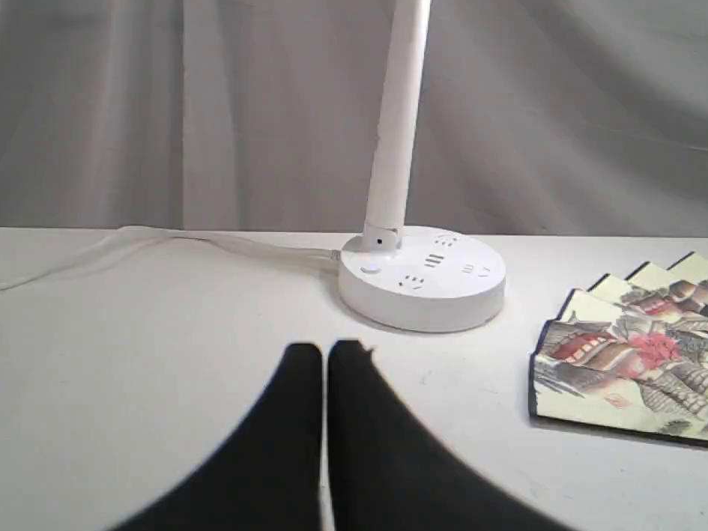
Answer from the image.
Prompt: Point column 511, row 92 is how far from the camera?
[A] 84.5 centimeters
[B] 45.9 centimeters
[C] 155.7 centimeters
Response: [C] 155.7 centimeters

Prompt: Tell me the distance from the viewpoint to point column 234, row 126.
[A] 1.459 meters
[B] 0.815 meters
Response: [A] 1.459 meters

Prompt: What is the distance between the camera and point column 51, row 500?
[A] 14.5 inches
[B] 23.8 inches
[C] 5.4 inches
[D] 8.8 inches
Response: [A] 14.5 inches

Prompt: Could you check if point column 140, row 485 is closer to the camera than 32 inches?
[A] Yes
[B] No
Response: [A] Yes

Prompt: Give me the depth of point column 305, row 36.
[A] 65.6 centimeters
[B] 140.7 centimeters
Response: [B] 140.7 centimeters

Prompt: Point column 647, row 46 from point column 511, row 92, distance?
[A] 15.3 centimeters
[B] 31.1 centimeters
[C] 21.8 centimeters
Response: [B] 31.1 centimeters

